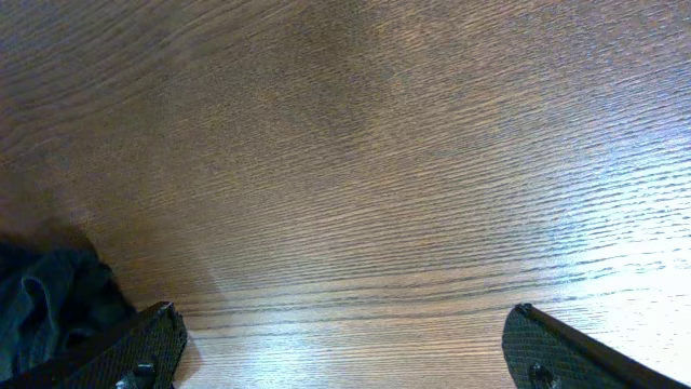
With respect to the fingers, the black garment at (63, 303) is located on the left.
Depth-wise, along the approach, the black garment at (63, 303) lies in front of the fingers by 92 mm.
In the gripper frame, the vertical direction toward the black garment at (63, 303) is down.
